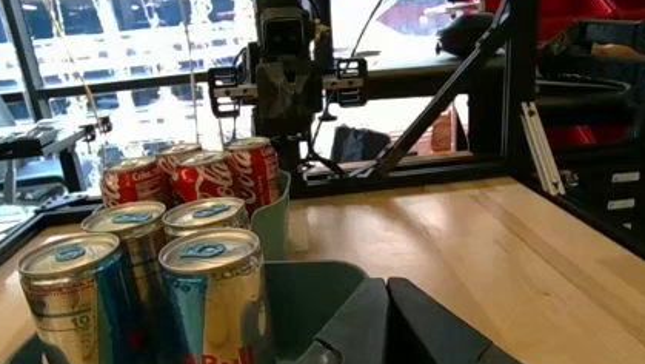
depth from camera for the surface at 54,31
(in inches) About 136.8 in
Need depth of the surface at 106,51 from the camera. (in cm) About 345.5 cm
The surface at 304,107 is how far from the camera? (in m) About 0.562 m
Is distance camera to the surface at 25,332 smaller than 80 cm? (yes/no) Yes
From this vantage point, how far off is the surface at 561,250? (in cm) About 54.0 cm
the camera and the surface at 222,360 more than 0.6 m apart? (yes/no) No
